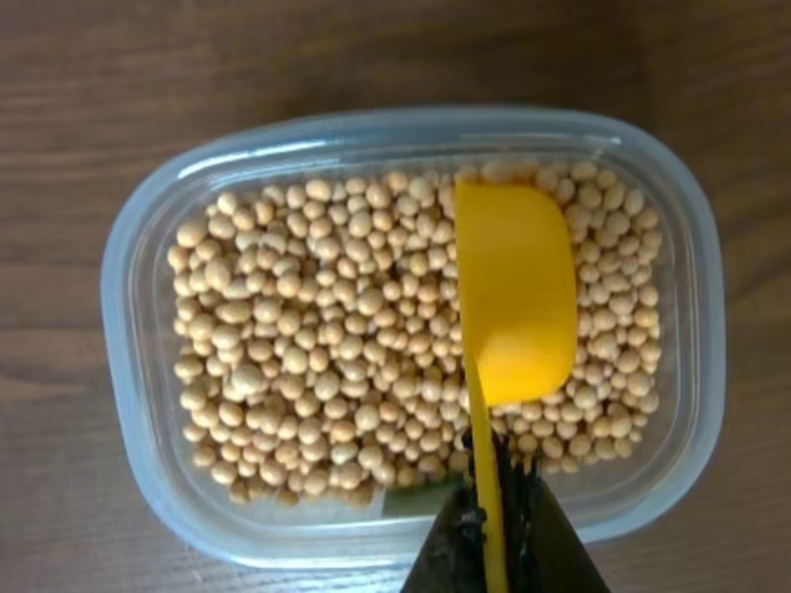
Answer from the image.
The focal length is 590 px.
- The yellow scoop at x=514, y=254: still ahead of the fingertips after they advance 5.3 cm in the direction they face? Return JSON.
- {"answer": true}
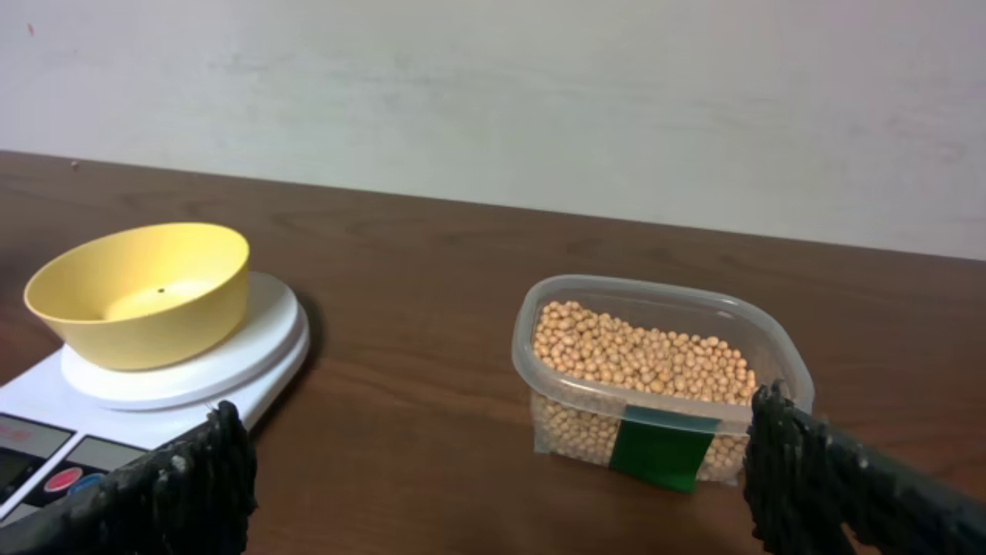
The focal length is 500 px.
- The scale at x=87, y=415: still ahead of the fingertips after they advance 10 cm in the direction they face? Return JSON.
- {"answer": true}
